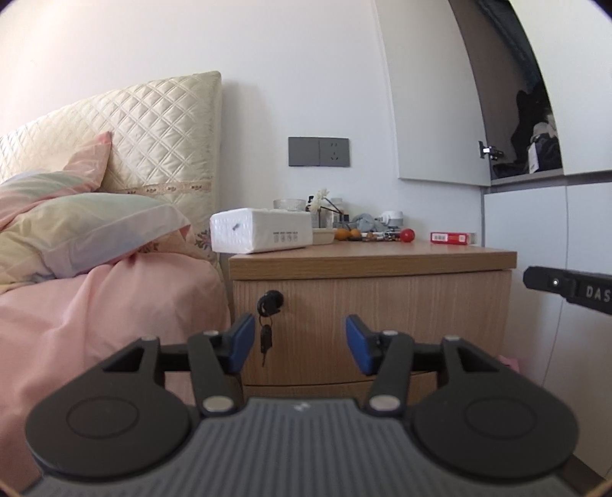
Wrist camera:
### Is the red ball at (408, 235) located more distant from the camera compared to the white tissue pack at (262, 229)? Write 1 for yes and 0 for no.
1

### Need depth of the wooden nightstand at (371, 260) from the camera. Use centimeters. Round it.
Somewhere near 32 cm.

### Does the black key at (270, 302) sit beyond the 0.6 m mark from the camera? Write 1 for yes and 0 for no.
0

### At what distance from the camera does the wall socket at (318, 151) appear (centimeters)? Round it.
Roughly 75 cm.

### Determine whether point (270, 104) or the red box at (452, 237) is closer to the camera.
The red box at (452, 237), I think.

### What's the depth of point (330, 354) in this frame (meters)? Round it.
About 0.34 m.

